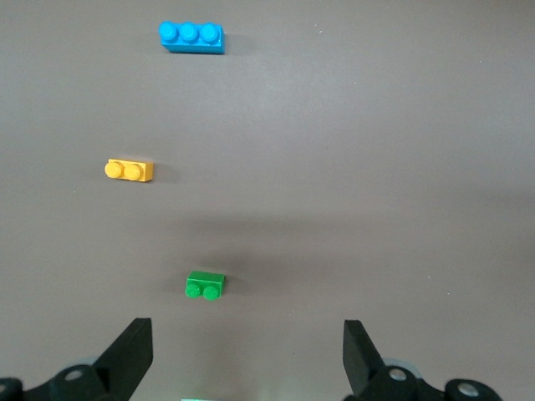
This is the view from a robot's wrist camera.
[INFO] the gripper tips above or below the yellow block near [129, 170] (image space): below
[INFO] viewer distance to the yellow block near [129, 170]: 20.9 in
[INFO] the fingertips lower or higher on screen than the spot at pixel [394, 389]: higher
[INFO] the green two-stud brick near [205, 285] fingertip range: 17.1 in
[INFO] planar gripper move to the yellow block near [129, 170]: 8.7 in left / 3.4 in up
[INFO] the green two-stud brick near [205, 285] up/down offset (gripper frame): 4.7 in down
